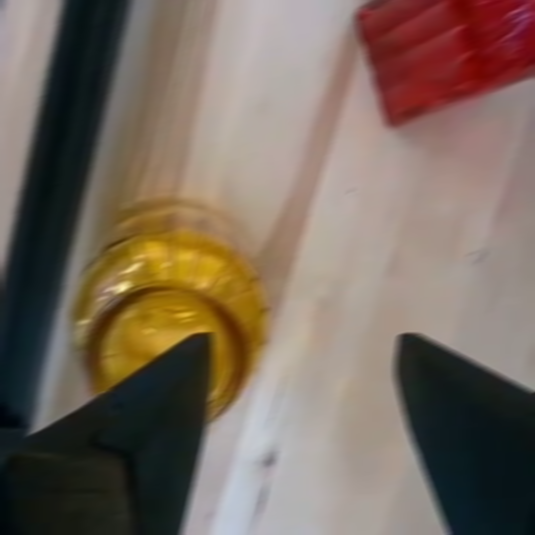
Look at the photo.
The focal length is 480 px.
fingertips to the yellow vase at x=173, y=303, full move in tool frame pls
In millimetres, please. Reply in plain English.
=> It needs 33 mm to the left, 8 mm up and 10 mm forward.
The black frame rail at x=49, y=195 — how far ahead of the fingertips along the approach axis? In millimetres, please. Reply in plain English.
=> Around 94 mm to go.
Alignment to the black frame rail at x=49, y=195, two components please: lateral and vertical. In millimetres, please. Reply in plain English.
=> The move is 98 mm to the left and 19 mm up.
